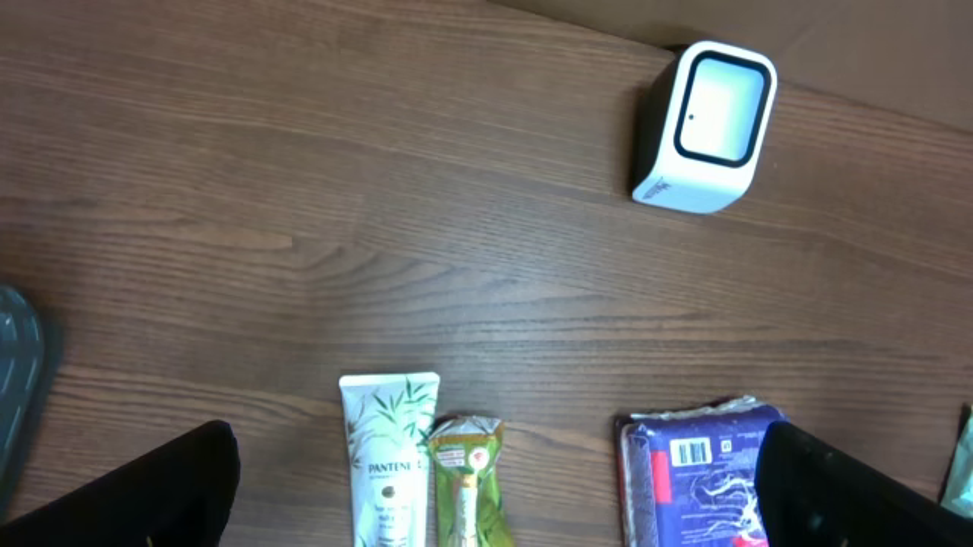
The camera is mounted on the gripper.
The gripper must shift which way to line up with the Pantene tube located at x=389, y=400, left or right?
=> Left.
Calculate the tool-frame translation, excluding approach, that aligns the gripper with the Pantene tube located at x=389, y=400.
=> Left 7.6 centimeters, then down 18.0 centimeters.
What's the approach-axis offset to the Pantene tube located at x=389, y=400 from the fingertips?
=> 22.7 centimeters.
